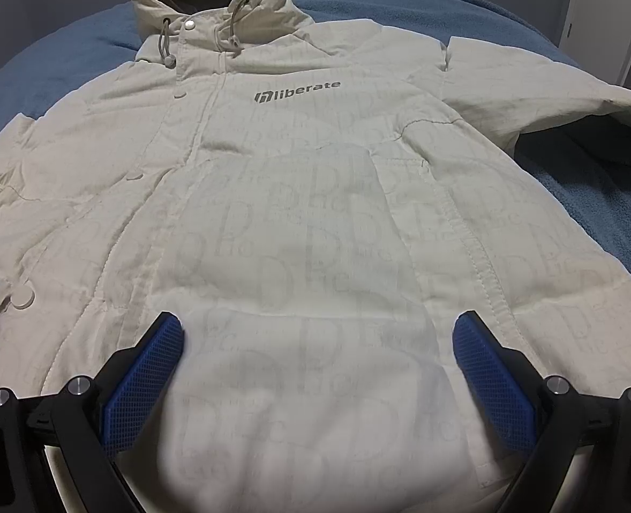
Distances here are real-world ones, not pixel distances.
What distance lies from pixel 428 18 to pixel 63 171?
1.701 feet

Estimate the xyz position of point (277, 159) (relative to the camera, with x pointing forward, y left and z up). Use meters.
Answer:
(0.171, 0.021, 0.052)

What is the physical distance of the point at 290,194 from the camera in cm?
14.7

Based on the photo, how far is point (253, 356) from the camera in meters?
0.097

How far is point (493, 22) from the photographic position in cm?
34.7

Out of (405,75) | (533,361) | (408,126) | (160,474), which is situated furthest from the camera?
(405,75)

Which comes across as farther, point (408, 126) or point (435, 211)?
point (408, 126)

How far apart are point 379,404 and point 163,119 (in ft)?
1.060

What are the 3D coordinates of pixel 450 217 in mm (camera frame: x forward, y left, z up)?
(145, -63, 17)

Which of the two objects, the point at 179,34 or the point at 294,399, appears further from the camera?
the point at 179,34

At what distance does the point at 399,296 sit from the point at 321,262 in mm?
31

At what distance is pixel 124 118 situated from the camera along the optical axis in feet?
0.996

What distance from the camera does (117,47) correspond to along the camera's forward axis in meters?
0.467

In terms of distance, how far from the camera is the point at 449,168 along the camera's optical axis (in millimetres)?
174

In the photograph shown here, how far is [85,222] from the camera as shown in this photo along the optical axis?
162mm

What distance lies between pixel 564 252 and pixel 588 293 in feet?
0.076

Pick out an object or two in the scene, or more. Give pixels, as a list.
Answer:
- bed cover (616,218)

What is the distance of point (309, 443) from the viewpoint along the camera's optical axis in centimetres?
7.9
